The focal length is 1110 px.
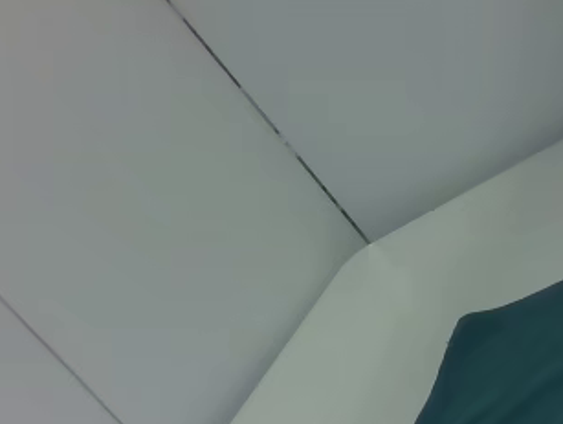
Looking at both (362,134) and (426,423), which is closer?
(426,423)

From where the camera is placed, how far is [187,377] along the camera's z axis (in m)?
1.064

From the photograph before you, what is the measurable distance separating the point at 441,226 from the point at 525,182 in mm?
104

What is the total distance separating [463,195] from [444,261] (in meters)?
0.150

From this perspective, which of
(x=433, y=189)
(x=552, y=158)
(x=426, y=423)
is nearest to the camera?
(x=426, y=423)

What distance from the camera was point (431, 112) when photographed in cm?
110.8

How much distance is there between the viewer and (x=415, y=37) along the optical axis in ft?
3.503

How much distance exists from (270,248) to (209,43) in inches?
8.96

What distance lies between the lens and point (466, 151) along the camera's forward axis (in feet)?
3.654

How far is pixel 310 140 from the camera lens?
1213 millimetres

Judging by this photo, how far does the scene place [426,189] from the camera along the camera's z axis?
117.0 centimetres

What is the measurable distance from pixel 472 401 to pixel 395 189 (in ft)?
1.640

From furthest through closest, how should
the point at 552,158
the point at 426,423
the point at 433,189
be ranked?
the point at 433,189 → the point at 552,158 → the point at 426,423

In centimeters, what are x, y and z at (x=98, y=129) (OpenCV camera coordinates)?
(-17.8, -7.9, 109.3)

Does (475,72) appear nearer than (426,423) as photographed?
No

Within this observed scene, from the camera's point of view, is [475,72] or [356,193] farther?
[356,193]

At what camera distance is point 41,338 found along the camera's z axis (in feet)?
3.223

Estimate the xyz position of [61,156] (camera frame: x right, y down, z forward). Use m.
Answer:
(-0.207, -0.051, 1.058)

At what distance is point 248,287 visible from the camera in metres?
1.147

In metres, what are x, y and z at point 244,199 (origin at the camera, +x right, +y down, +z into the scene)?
(-0.039, -0.014, 1.180)

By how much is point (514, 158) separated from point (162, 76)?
1.204 feet

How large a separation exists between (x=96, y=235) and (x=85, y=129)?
4.21 inches

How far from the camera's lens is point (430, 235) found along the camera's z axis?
1089 mm
